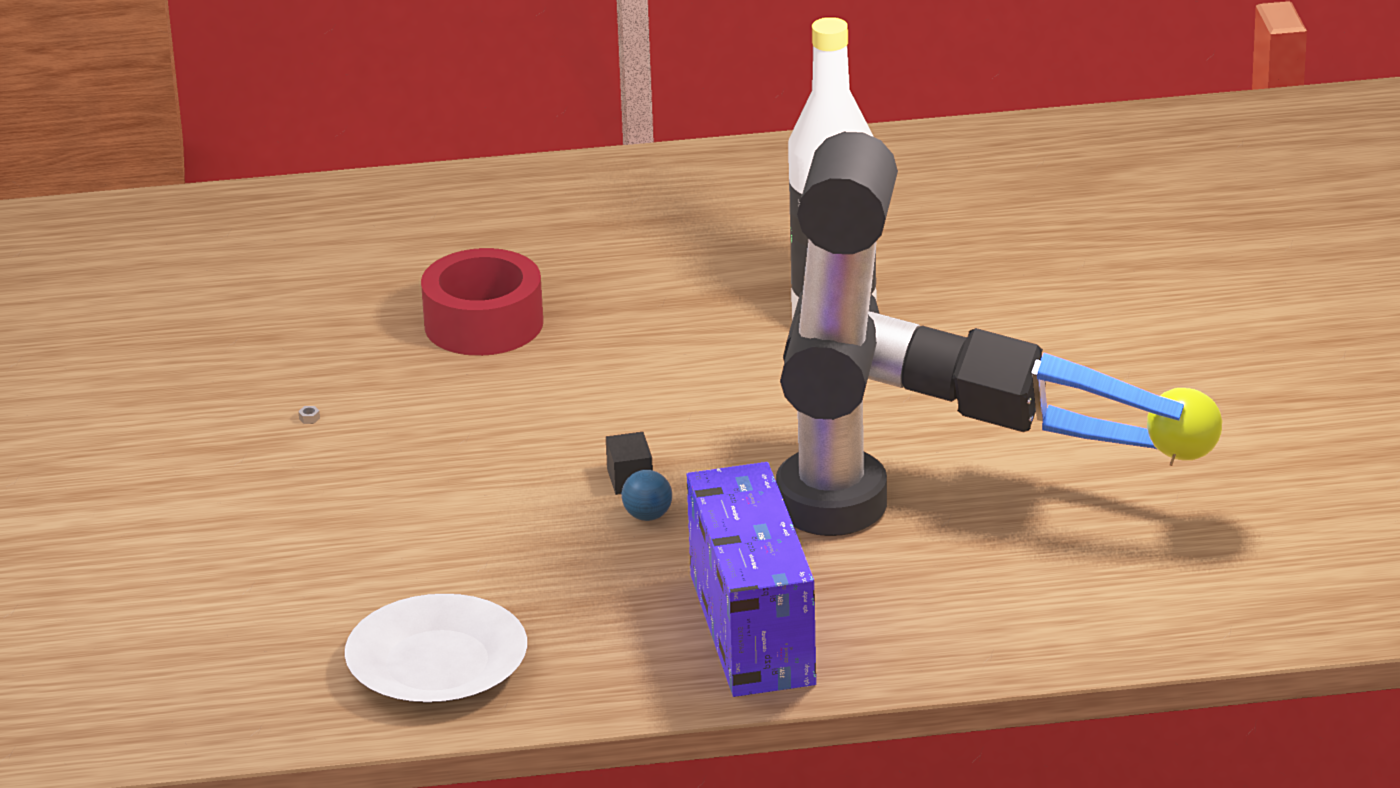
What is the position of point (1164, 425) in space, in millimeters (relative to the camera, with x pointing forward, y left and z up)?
(3448, -378, -26)

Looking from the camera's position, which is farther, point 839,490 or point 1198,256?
point 1198,256

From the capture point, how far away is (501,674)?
11.016 ft

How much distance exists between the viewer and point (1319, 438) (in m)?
3.636

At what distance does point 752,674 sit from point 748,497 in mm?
152

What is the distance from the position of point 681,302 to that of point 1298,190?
607 millimetres

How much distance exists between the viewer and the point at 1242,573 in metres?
3.471

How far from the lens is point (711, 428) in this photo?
3678mm

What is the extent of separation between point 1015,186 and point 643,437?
584mm

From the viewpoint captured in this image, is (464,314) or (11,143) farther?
(11,143)

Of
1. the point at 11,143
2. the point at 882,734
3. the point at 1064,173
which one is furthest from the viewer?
the point at 11,143

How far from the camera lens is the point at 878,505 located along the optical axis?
3.537 m

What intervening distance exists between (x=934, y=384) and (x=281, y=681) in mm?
590

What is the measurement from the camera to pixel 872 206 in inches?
132.28

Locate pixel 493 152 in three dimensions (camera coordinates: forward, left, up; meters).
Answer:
(5.617, 0.274, 0.320)

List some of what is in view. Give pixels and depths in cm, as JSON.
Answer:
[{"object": "box", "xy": [751, 579], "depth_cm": 330.7}, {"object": "nut", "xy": [309, 415], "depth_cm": 369.9}]

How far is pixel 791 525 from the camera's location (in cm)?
336.8

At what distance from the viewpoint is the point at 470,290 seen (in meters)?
3.857
